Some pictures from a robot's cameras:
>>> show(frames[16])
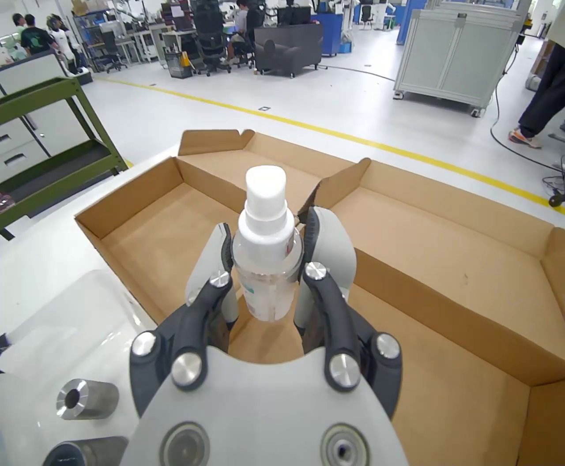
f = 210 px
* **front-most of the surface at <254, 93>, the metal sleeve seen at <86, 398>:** the metal sleeve seen at <86, 398>
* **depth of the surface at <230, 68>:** 3.57 m
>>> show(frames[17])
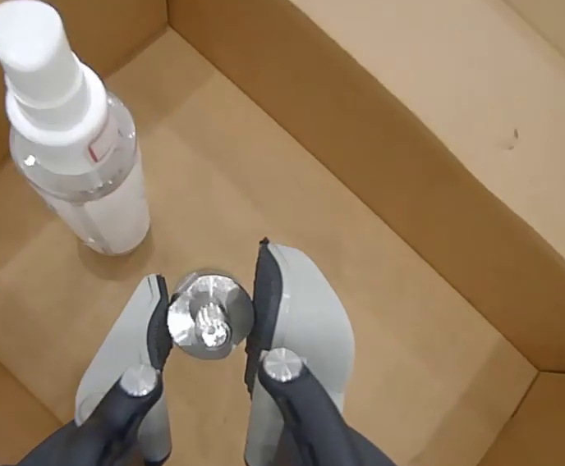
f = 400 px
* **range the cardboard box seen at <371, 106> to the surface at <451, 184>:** 0.05 m
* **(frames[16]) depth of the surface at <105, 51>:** 4.00 m
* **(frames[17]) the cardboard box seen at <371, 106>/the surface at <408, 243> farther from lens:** the surface at <408, 243>
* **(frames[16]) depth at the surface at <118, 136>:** 2.10 m
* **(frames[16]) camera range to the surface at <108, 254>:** 0.33 m
